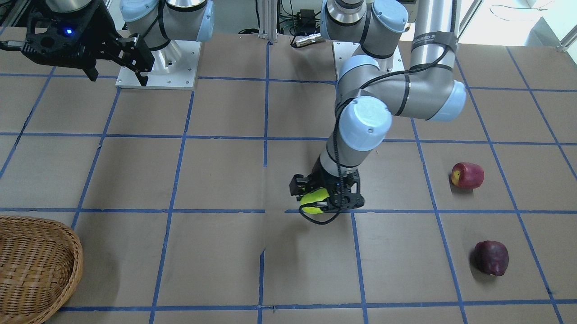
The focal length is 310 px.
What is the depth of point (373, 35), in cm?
95.5
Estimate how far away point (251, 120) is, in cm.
100.0
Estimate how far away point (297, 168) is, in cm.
92.5
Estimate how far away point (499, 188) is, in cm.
91.8
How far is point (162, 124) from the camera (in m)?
0.984
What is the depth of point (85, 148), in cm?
92.1
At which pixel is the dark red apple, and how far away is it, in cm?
(492, 257), 75.0 cm
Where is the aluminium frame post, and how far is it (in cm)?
(267, 9), 109.0 cm
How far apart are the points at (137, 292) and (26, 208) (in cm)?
39.3
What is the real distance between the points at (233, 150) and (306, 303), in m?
0.473
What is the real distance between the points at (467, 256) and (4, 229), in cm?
114.3
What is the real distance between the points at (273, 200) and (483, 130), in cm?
72.9
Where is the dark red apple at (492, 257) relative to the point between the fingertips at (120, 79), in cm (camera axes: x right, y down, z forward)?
79.7, 37.8, 17.0
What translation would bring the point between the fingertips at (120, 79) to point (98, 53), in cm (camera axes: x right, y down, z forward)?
1.4, -1.8, -8.7
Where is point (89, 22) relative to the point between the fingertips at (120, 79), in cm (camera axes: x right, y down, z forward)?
3.8, -4.0, -14.7
